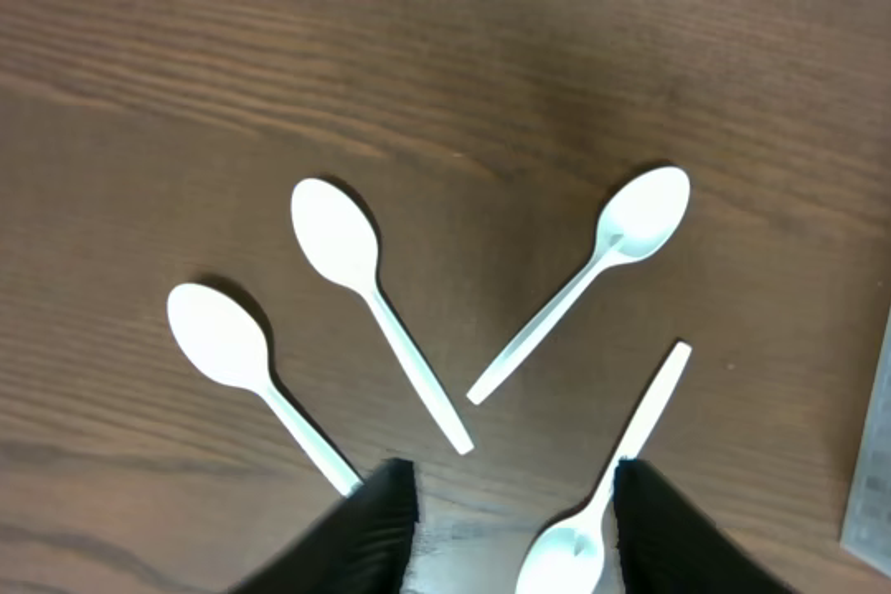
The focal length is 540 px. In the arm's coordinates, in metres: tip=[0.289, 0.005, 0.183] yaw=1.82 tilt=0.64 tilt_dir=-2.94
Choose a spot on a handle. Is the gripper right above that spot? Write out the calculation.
Handle: at (414, 365)
Where the gripper would land: (494, 425)
Error right in the image ≈ -0.043 m
Error up in the image ≈ 0.031 m
Image right, in the arm's axes = (cos(yaw), sin(yaw)) = (cos(1.82), sin(1.82)) = (-0.247, 0.969)
Image up, in the arm's axes = (-sin(yaw), cos(yaw)) = (-0.969, -0.247)
Move = error right * image right + error up * image up = -0.043 * (-0.247, 0.969) + 0.031 * (-0.969, -0.247) = (-0.019, -0.049) m
New position = tip + move = (0.289, 0.005) + (-0.019, -0.049) = (0.270, -0.044) m
Length of the move = sqrt((-0.019)^2 + (-0.049)^2) = 0.053 m
Lined up (within 0.02 m)? 0.053 >= 0.02, so no
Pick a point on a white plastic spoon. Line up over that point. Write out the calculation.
White plastic spoon: at (330, 223)
Where the gripper would land: (494, 425)
Error right in the image ≈ -0.090 m
Error up in the image ≈ 0.106 m
Image right, in the arm's axes = (cos(yaw), sin(yaw)) = (cos(1.82), sin(1.82)) = (-0.247, 0.969)
Image up, in the arm's axes = (-sin(yaw), cos(yaw)) = (-0.969, -0.247)
Move = error right * image right + error up * image up = -0.090 * (-0.247, 0.969) + 0.106 * (-0.969, -0.247) = (-0.080, -0.113) m
New position = tip + move = (0.289, 0.005) + (-0.080, -0.113) = (0.209, -0.108) m
Length of the move = sqrt((-0.080)^2 + (-0.113)^2) = 0.138 m
Lined up already (within 0.02 m)? 0.138 >= 0.02, so no
